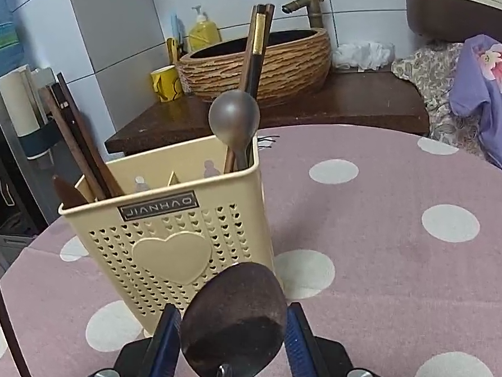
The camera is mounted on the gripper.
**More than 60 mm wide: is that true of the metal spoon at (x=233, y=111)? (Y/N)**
N.

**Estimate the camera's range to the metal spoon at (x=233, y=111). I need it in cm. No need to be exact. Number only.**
23

